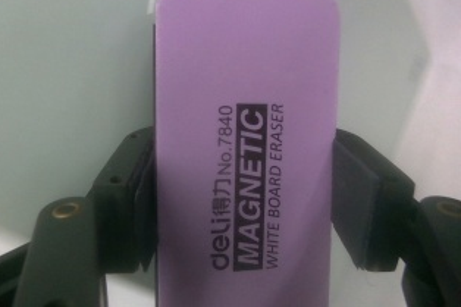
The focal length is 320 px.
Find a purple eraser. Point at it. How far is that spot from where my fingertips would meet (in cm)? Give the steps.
Where the fingertips would meet: pixel (235, 152), depth ≈ 11.4 cm
Purple eraser: pixel (248, 33), depth ≈ 8.0 cm
Forward = object depth - fingertip depth = 8.0 - 11.4 = -3.4 cm
Right of the fingertips ≈ 0.0 cm
Down from the fingertips ≈ -3.2 cm
Straight-line distance = √(forward² + right² + down²) = √((-3.4)² + 0.0² + (-3.2)²) = 4.7 cm
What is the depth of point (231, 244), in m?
0.077
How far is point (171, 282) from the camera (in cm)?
7.7
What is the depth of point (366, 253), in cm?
7.1
